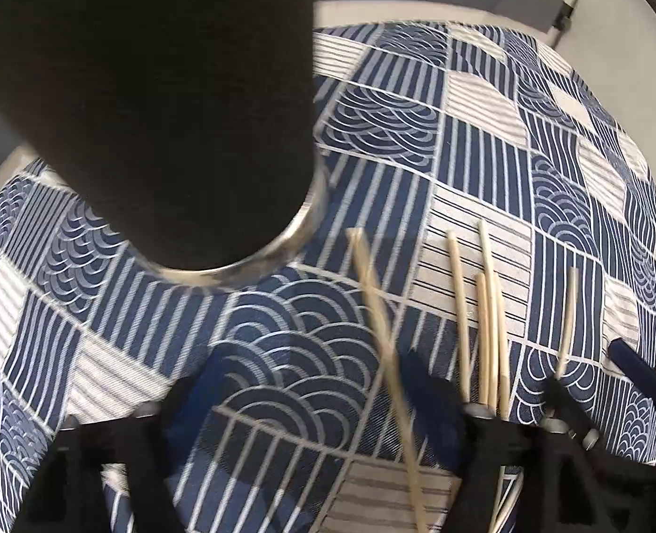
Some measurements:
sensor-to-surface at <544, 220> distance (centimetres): 16
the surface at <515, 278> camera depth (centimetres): 14
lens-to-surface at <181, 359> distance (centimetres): 12
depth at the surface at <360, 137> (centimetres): 16
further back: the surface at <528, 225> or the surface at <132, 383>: surface at <528, 225>
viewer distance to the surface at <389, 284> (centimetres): 13
